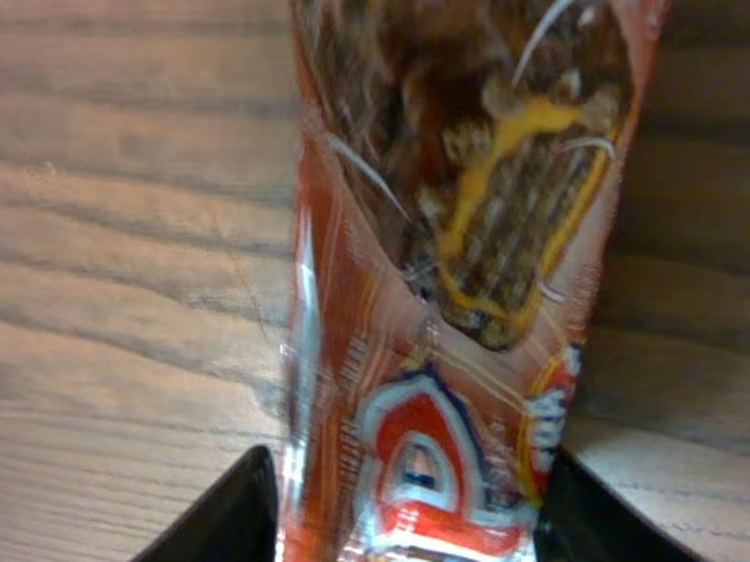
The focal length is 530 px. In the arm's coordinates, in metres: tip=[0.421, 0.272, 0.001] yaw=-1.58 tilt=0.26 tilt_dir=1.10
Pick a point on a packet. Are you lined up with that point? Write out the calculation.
Packet: at (473, 95)
Going straight down, the gripper lands at: (385, 485)
Error right in the image ~ 0.012 m
Error up in the image ~ 0.065 m
Image right, in the arm's axes = (cos(yaw), sin(yaw)) = (cos(-1.58), sin(-1.58)) = (-0.009, -1.000)
Image up, in the arm's axes = (-sin(yaw), cos(yaw)) = (1.000, -0.009)
Move = error right * image right + error up * image up = 0.012 * (-0.009, -1.000) + 0.065 * (1.000, -0.009) = (0.065, -0.013) m
Target = tip + move = (0.421, 0.272) + (0.065, -0.013) = (0.486, 0.259) m
Distance to move = sqrt(0.065**2 + (-0.013)**2) = 0.066 m
Lined up (within 0.02 m)? 0.066 >= 0.02, so no
